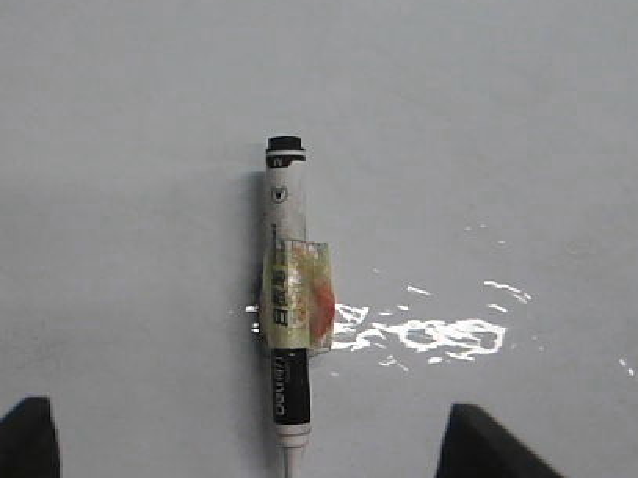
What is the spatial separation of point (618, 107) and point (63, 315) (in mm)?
243

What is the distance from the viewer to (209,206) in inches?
12.22

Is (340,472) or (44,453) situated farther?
(340,472)

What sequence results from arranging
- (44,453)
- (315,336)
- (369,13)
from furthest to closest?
1. (369,13)
2. (315,336)
3. (44,453)

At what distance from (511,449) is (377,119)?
0.232 metres

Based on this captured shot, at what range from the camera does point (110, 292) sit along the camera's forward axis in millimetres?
303

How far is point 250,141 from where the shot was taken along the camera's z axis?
0.314 m

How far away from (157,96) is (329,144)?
0.239 feet

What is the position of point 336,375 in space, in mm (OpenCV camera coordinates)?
(7, 55, 314)

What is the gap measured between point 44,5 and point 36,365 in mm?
144

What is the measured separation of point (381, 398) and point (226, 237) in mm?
91

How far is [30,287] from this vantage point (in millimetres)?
299

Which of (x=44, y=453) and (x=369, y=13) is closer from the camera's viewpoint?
(x=44, y=453)

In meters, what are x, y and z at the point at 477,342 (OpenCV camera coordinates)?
(0.064, 0.042, 0.322)

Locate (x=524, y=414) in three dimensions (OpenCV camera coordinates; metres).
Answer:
(0.083, 0.071, 0.324)

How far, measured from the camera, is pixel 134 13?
1.013 ft

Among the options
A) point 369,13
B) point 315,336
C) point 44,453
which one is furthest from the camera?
point 369,13

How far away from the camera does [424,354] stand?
12.57 inches

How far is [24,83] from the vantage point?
0.302 metres

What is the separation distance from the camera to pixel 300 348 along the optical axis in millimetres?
288

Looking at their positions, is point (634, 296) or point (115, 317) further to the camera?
point (634, 296)

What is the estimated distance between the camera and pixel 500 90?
328mm

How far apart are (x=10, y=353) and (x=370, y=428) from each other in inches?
5.77
